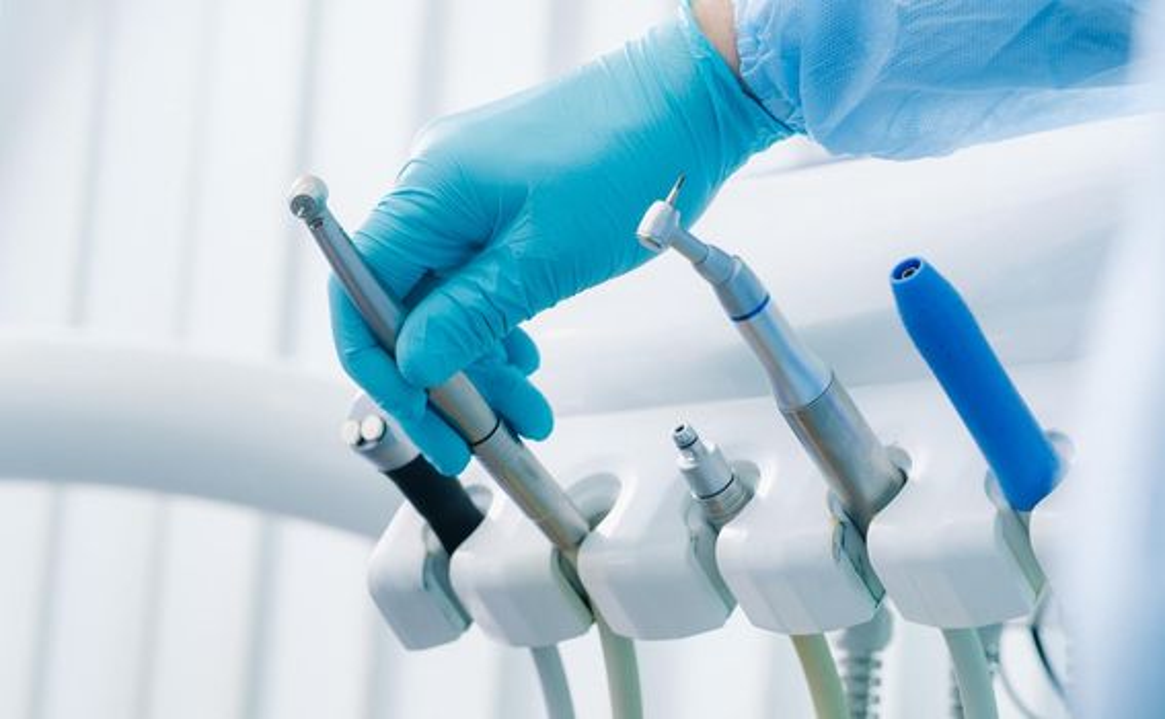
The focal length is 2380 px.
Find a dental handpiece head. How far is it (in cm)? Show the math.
Position in the image: (790, 372)
Edges: (662, 204), (884, 504)
Size in the image = √((884 - 662)² + (504 - 204)²) = 373 px
True size ≈ 10.6 cm
Depth = focal length · true size / size in the image = 2380 · 10.6 / 373 = 67.6 cm
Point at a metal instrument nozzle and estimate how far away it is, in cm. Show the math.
Position in the image: (709, 477)
Edges: (679, 426), (734, 516)
Size in the image = √((734 - 679)² + (516 - 426)²) = 105 px
True size ≈ 3.2 cm
Depth = focal length · true size / size in the image = 2380 · 3.2 / 105 = 72.5 cm
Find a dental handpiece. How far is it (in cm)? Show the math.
Position in the image: (446, 393)
Edges: (294, 183), (578, 545)
Size in the image = √((578 - 294)² + (545 - 183)²) = 460 px
True size ≈ 14.2 cm
Depth = focal length · true size / size in the image = 2380 · 14.2 / 460 = 73.5 cm
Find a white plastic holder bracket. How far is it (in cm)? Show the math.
Position in the image: (952, 531)
Edges: (913, 397), (979, 625)
Size in the image = √((979 - 913)² + (625 - 397)²) = 237 px
True size ≈ 6.6 cm
Depth = focal length · true size / size in the image = 2380 · 6.6 / 237 = 66.3 cm
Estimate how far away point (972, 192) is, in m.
0.74
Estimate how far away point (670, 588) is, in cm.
72.1
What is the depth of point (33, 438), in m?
0.84
